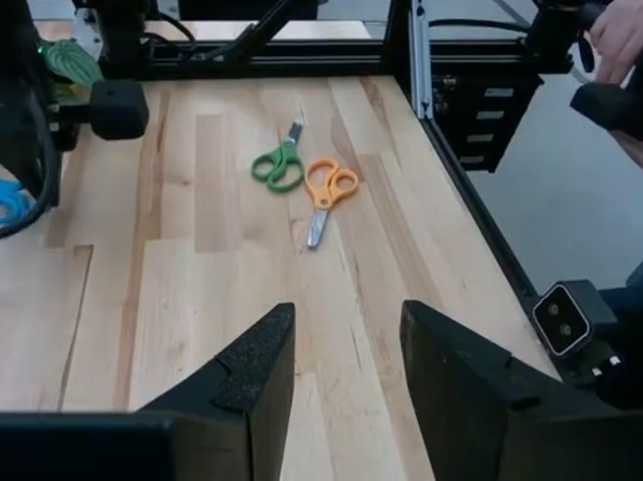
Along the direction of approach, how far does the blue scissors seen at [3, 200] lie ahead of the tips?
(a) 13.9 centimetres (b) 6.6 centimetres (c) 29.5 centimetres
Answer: c
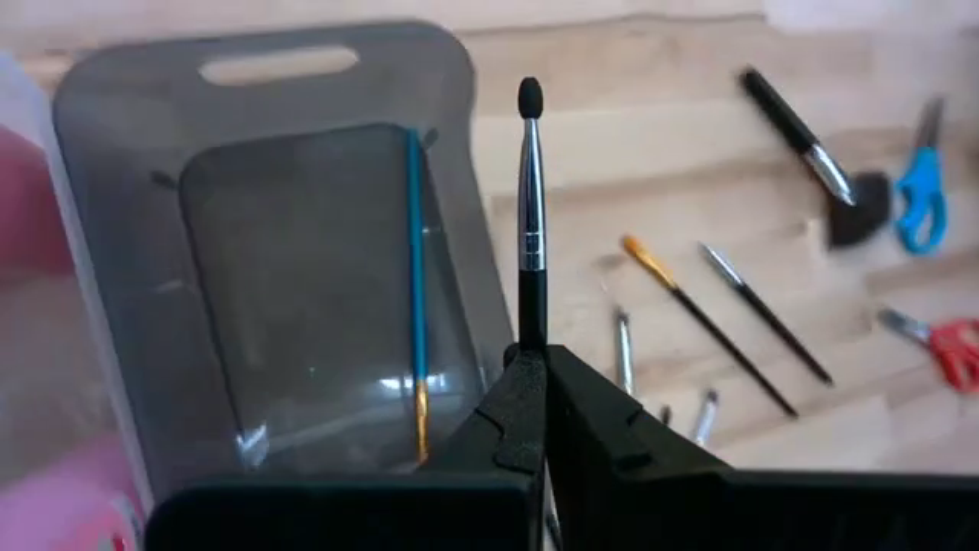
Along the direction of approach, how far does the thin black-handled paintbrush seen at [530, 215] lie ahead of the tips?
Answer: 0.8 centimetres
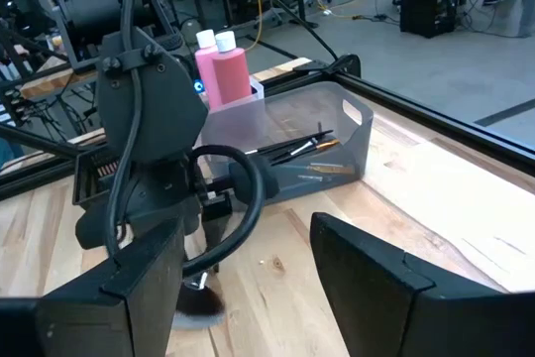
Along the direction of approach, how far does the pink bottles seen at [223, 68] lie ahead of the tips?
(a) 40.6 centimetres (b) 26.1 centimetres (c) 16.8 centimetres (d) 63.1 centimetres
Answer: a
